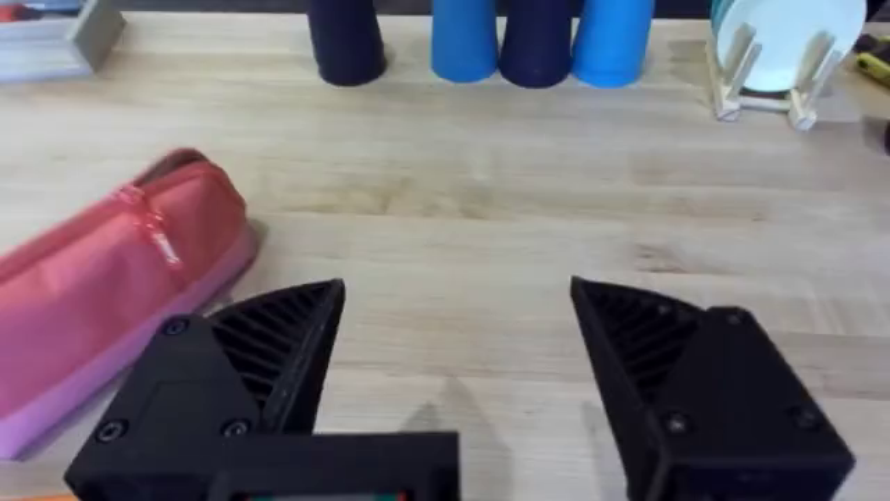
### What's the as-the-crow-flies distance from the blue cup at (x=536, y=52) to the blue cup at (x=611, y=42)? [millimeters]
72 mm

